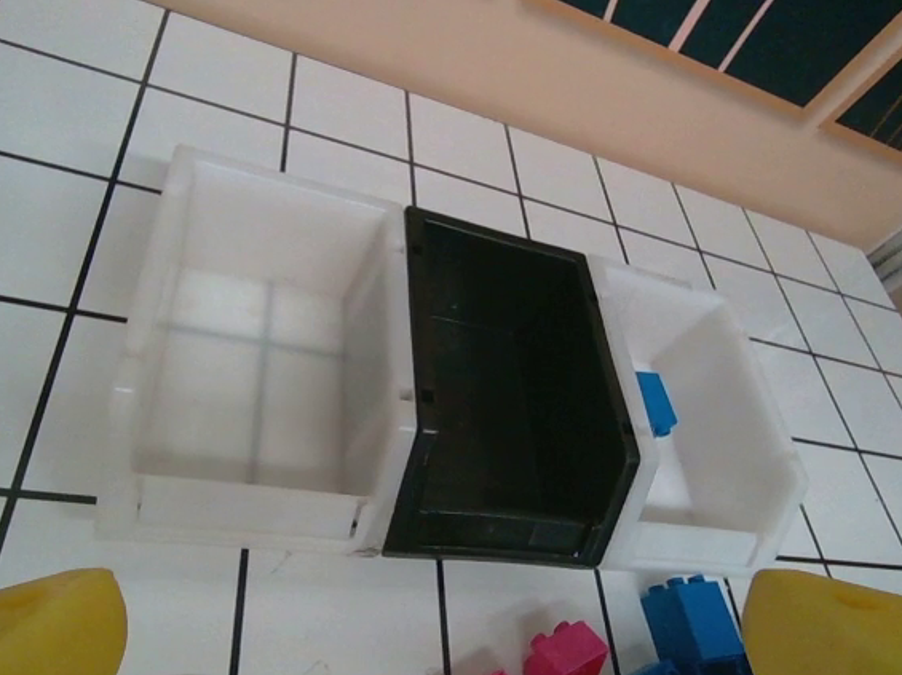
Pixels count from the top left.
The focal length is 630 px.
How wide must the gripper open to fit around the white bin near <264, 407>?
Answer: 12 centimetres
How much does the white bin near <264, 407> measure along its longest side?
Answer: 18 centimetres
What would you say the width of the small blue plastic brick near <690, 623> is?
Answer: 4 centimetres
The small blue plastic brick near <690, 623> — depth?
Answer: 33 centimetres
I'd like the distance from the camera to the stray blue brick near <661, 415>.
Answer: 41 centimetres
Depth estimate for the white bin near <264, 407>, please.
Answer: 34 centimetres
